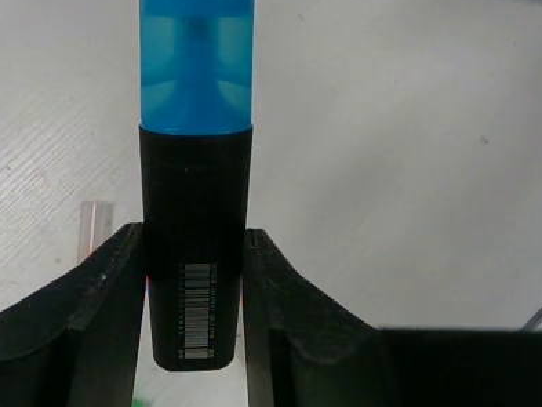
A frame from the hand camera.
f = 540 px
Which is the more faraway one, point (39, 93) or point (102, 362)?
point (39, 93)
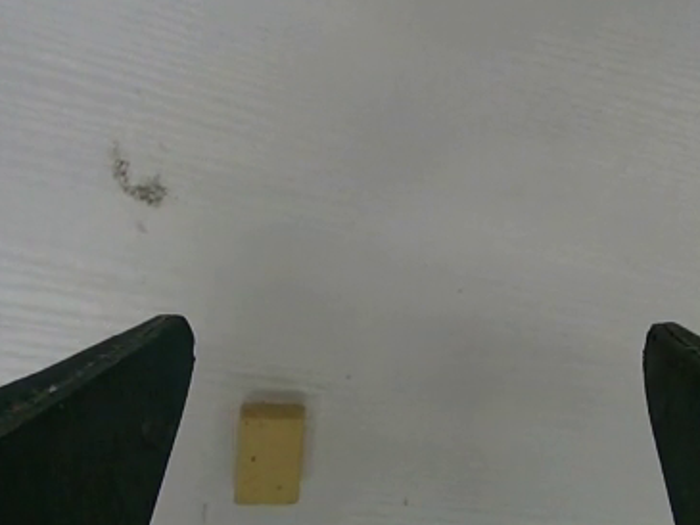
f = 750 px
Which is the more faraway one, point (39, 483) or point (374, 161)?
point (374, 161)
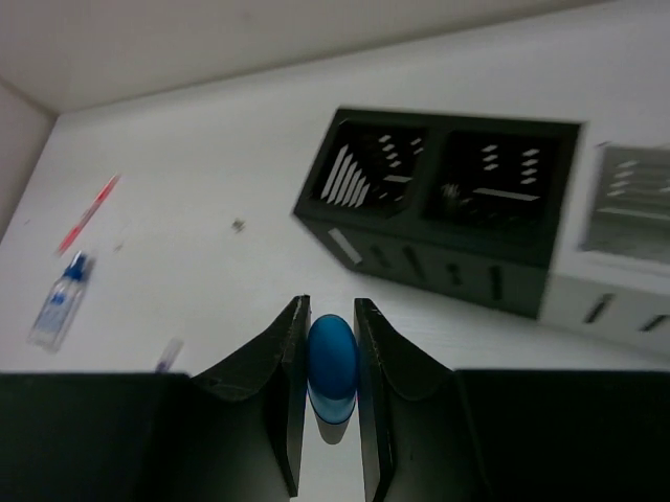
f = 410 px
Which is the more faraway one, point (423, 223) or point (102, 279)?
point (102, 279)
